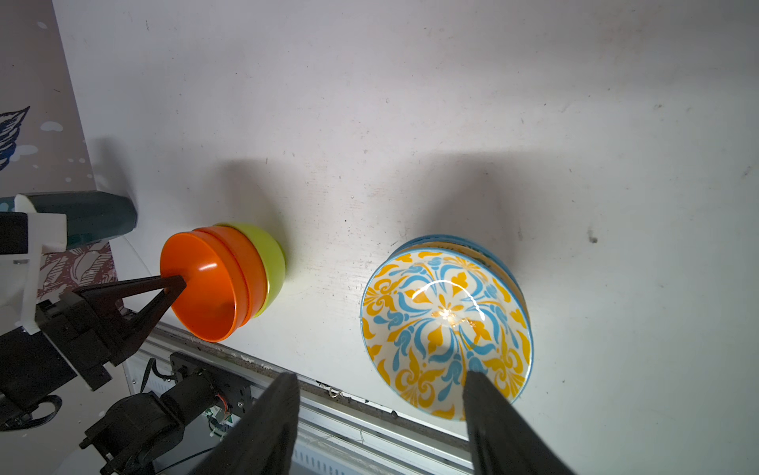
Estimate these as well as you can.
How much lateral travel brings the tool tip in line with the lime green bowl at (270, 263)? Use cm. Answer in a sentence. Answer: Laterally, the lime green bowl at (270, 263) lies away from the gripper tips by 12.5 centimetres left.
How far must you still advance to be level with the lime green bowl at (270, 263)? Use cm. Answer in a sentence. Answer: For the fingertips to be even with the lime green bowl at (270, 263), the arm must advance 19.1 centimetres.
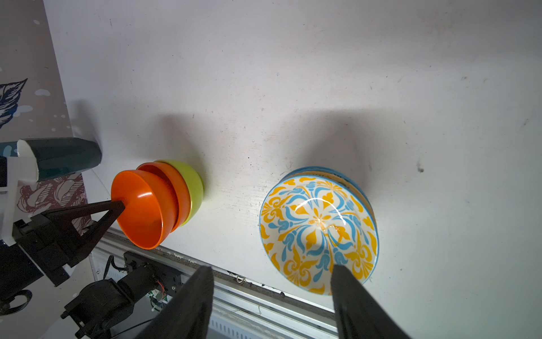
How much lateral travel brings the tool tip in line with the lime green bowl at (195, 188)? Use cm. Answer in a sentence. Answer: Laterally, the lime green bowl at (195, 188) lies away from the gripper tips by 12.8 centimetres left.
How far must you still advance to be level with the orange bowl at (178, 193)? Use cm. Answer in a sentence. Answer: For the fingertips to be even with the orange bowl at (178, 193), the arm must advance 17.2 centimetres.
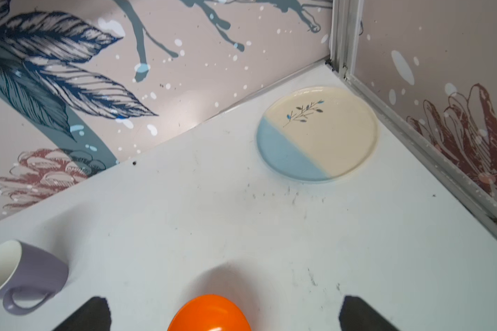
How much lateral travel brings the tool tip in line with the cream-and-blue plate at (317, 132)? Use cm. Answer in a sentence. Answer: Laterally, the cream-and-blue plate lies away from the gripper tips by 16.8 centimetres right.
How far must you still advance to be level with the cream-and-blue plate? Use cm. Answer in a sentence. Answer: For the fingertips to be even with the cream-and-blue plate, the arm must advance 36.1 centimetres.
